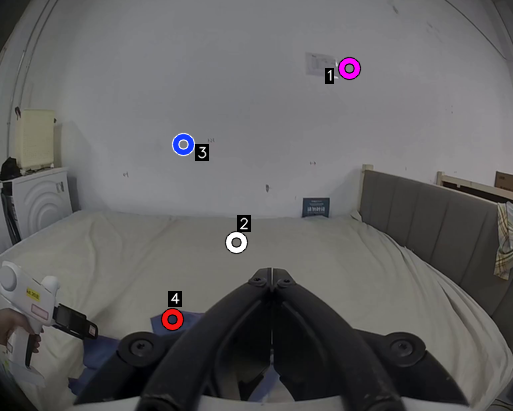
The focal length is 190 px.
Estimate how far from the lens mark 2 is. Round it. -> 0.82 m.
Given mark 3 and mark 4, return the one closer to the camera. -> mark 4
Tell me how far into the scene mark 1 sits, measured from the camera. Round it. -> Approximately 0.90 m.
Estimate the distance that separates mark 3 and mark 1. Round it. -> It comes to 1.18 m.
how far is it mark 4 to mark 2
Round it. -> Looks like 0.46 m.
